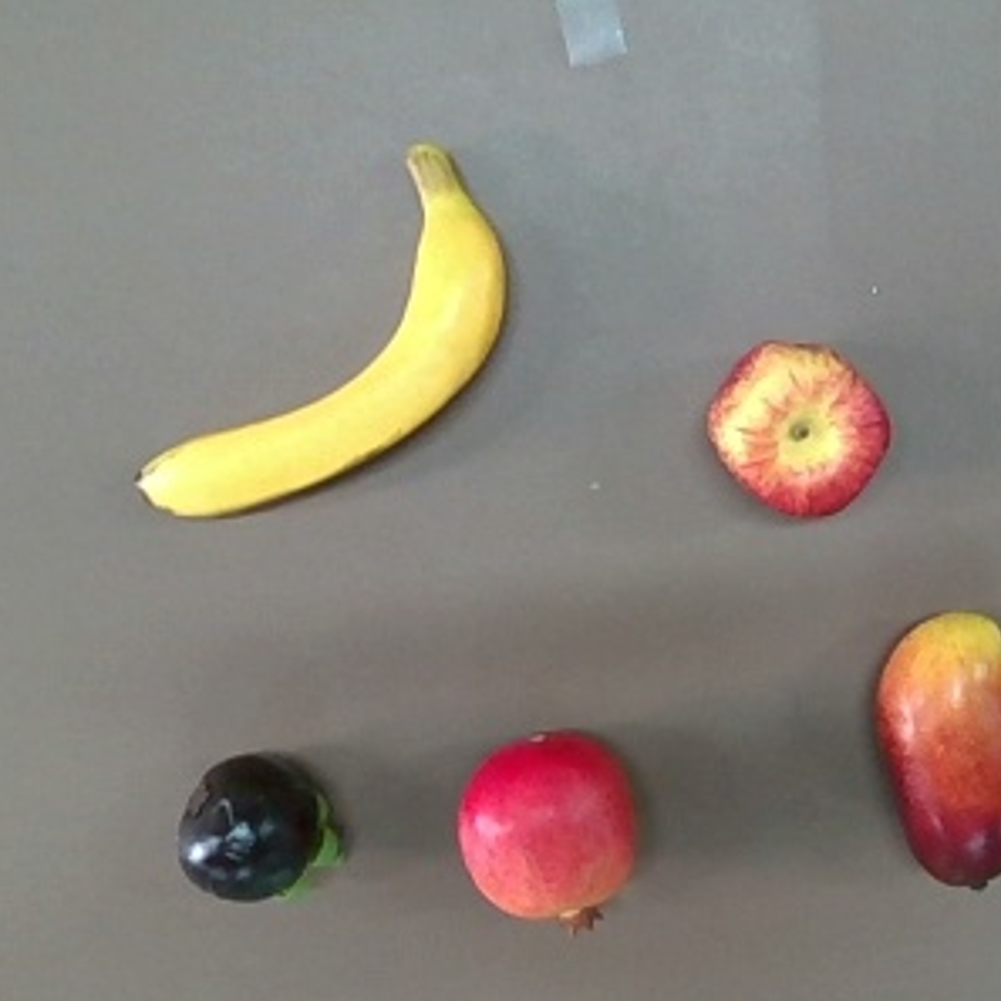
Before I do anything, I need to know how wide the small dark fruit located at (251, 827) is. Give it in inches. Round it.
Approximately 3 inches.

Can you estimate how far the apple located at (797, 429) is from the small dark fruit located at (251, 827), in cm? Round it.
I'd say 28 centimetres.

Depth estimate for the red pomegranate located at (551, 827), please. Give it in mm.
The depth is 541 millimetres.

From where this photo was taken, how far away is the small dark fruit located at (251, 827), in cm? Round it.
Somewhere near 55 centimetres.

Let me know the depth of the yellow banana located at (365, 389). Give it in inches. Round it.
21 inches or so.

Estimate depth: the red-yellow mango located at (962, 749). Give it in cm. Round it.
Estimated at 55 centimetres.

